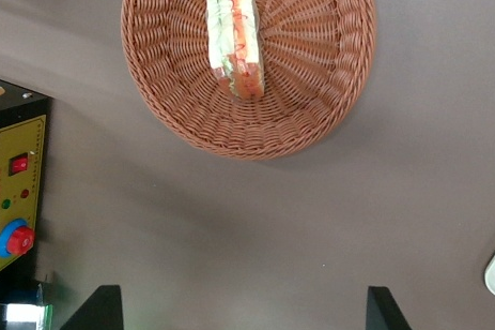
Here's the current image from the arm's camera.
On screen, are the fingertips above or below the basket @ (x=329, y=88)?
below
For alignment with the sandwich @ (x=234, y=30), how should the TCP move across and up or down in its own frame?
left: 31 mm / up: 137 mm
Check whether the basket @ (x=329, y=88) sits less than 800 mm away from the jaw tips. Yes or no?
yes
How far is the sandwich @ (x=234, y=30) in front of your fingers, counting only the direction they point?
285 mm
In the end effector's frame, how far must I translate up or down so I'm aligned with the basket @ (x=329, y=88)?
up: 79 mm
